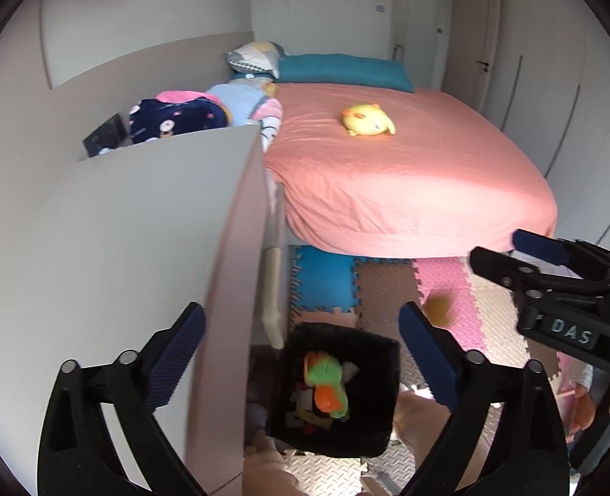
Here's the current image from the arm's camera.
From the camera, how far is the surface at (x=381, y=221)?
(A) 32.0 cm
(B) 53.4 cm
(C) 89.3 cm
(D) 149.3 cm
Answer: (C)
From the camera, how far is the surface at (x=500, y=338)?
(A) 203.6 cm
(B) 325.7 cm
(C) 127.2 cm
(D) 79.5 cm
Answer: (D)
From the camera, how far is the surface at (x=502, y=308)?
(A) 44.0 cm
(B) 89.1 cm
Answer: (B)
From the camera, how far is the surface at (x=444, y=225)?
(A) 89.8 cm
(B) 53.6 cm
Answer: (A)
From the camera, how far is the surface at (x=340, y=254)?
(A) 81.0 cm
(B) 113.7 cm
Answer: (B)
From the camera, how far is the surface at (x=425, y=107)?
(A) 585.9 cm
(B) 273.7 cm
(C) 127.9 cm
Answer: (C)
